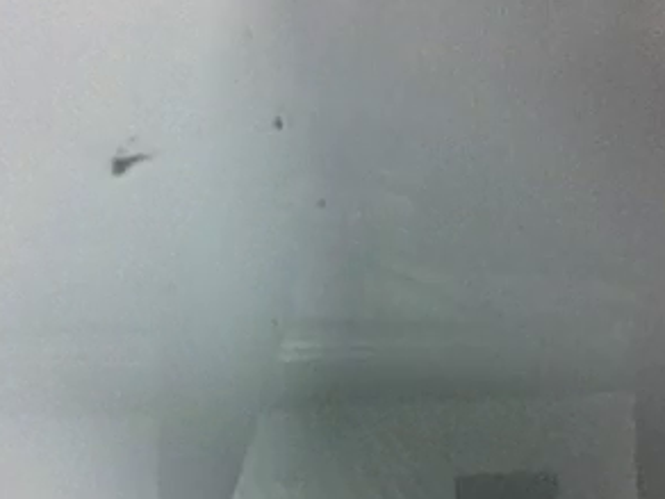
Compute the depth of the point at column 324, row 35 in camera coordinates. 14.7 centimetres from the camera.
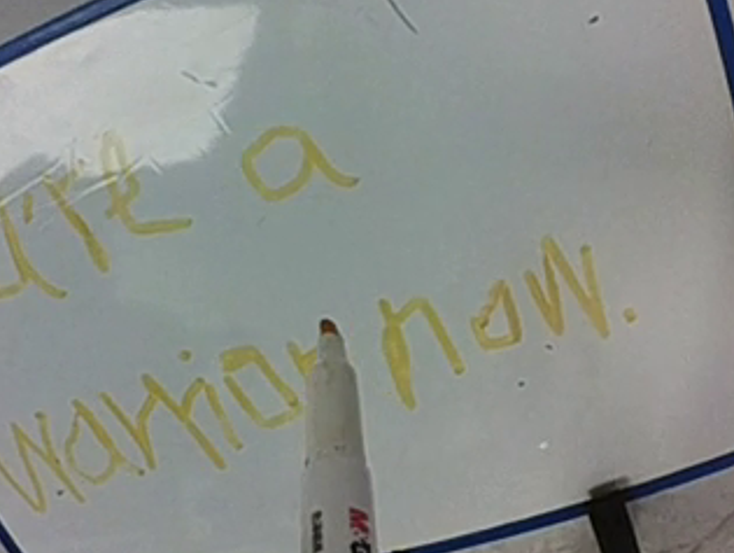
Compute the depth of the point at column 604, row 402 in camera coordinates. 24.3 centimetres from the camera.
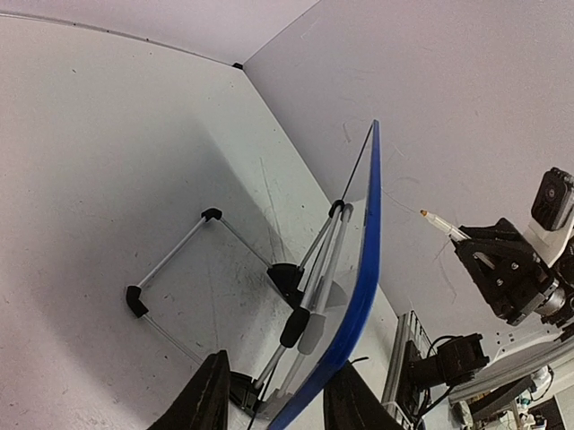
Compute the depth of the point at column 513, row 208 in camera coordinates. 52.4 centimetres from the camera.
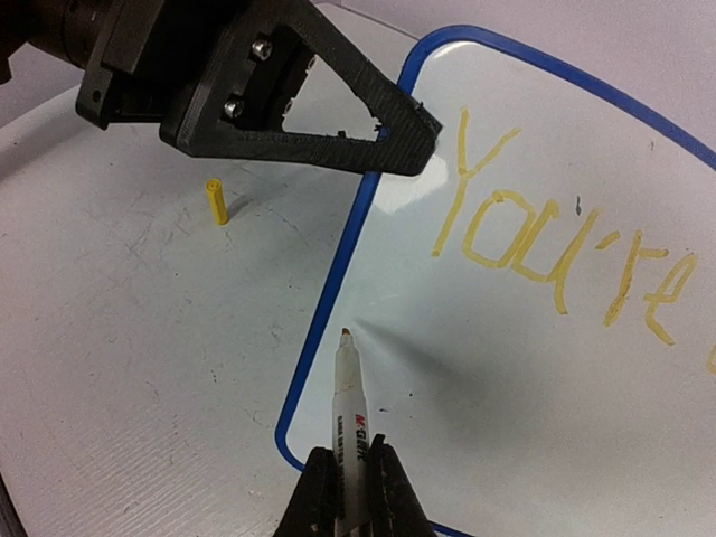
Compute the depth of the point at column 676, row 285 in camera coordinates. 10.1 centimetres from the camera.
